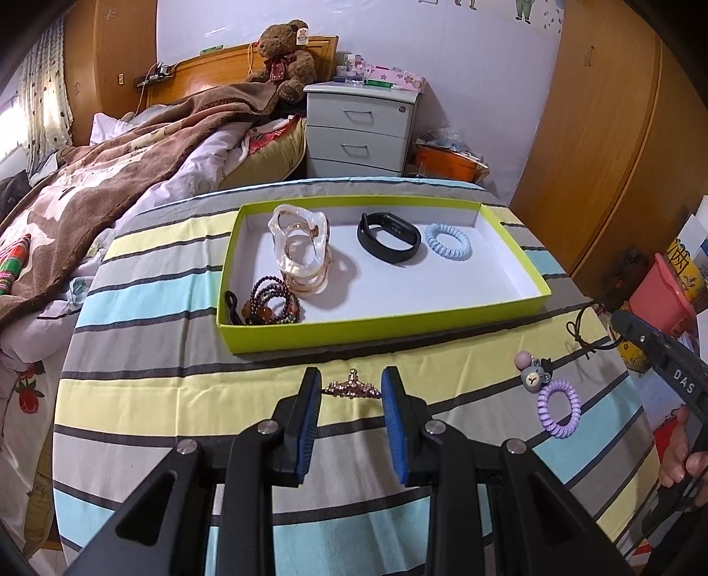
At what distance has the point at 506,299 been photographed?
0.767 ft

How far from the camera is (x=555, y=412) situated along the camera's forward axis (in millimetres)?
162

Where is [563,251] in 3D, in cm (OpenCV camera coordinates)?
(69.0, -17.3, 66.9)

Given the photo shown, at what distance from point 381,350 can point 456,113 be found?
4.490 ft

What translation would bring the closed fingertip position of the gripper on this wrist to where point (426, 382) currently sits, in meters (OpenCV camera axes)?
(0.053, 0.018, 0.048)

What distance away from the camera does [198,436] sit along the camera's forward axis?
13.8 cm

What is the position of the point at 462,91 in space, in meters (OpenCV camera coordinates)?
(0.539, -1.023, 0.927)

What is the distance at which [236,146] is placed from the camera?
0.694 metres

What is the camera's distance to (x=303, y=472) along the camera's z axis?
0.067 m

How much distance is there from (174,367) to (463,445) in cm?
18.8

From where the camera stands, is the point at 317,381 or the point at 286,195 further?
the point at 286,195

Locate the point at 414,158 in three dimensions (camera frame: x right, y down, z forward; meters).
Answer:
(0.286, -0.651, 1.063)

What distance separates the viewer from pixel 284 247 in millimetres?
202

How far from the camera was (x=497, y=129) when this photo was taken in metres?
1.005

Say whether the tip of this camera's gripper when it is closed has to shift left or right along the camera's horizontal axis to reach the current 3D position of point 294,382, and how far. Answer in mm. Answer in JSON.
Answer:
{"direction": "left", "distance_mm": 36}

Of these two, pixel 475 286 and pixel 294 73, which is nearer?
pixel 475 286

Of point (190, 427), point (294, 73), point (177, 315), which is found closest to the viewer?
point (190, 427)

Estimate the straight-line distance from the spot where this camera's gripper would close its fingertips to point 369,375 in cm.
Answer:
5.1

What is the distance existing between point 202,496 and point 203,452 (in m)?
0.016

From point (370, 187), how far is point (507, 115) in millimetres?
1224

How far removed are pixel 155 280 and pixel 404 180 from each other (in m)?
0.355

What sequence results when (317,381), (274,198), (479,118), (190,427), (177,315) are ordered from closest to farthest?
(317,381) < (190,427) < (177,315) < (274,198) < (479,118)

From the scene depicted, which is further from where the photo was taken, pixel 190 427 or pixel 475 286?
pixel 475 286

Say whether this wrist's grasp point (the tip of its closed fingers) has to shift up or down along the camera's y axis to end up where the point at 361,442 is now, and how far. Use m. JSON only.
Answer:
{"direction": "down", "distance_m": 0.048}

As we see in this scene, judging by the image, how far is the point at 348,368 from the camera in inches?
7.12

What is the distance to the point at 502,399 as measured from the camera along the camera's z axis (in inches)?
6.72

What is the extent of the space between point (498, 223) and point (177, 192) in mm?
576
